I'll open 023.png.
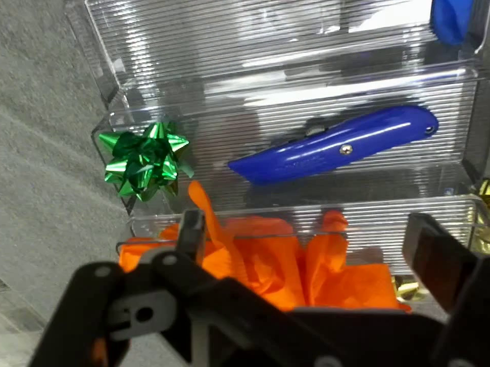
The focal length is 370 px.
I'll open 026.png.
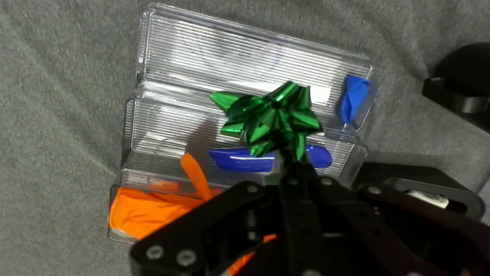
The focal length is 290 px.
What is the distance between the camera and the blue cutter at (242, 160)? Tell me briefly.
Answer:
31.5 cm from the camera.
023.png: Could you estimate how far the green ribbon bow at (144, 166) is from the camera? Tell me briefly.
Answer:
Depth: 26.7 cm.
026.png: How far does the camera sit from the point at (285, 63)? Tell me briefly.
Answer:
It's about 32.6 cm away.
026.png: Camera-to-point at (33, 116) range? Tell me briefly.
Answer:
The point at (33, 116) sits about 34.5 cm away.
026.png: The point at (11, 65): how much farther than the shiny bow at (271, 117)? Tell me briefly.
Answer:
Just about 17.0 cm.
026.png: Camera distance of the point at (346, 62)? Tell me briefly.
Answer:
33.0 cm.
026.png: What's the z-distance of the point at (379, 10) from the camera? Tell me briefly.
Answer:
Its depth is about 30.9 cm.
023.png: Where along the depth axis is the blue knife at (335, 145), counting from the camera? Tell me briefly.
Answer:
It's 24.9 cm away.
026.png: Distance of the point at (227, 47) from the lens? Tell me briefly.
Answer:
Estimated at 31.6 cm.
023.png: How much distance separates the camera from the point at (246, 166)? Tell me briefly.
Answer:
I'd say 27.1 cm.
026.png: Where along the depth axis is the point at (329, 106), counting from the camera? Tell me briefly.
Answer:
The depth is 35.0 cm.
